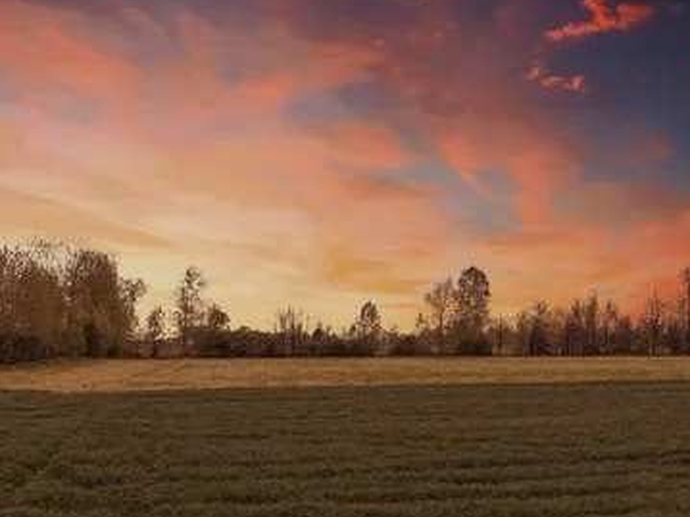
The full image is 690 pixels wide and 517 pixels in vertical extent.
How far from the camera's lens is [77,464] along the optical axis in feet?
57.2

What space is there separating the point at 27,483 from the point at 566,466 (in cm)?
1357

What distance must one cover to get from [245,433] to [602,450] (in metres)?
11.3

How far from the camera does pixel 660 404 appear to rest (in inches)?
1329

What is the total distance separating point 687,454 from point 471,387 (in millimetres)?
22235

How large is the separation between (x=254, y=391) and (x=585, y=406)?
1768 centimetres

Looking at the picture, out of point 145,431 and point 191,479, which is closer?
point 191,479

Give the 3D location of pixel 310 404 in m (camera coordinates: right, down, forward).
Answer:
(-1.66, 6.92, 31.82)

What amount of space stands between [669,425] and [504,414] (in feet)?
19.9

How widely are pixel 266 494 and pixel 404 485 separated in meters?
3.31

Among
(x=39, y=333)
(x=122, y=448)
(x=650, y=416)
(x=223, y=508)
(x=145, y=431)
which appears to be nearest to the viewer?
(x=223, y=508)

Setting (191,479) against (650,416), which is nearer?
(191,479)

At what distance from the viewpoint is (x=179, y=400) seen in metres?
33.3

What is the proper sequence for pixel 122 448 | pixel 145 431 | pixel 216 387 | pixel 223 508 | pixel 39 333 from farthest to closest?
pixel 39 333 > pixel 216 387 > pixel 145 431 > pixel 122 448 > pixel 223 508

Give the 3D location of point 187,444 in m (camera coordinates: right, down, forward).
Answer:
(-4.87, 5.78, 20.57)

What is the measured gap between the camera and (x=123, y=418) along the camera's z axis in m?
26.5

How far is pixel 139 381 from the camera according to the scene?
4844 cm

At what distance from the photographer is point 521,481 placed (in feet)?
53.8

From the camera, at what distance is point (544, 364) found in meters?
70.6

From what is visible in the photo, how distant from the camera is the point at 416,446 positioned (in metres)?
20.9

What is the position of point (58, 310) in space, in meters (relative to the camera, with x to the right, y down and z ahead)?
(-32.32, 5.94, 75.03)

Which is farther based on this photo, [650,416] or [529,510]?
[650,416]

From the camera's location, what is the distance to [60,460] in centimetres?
1787
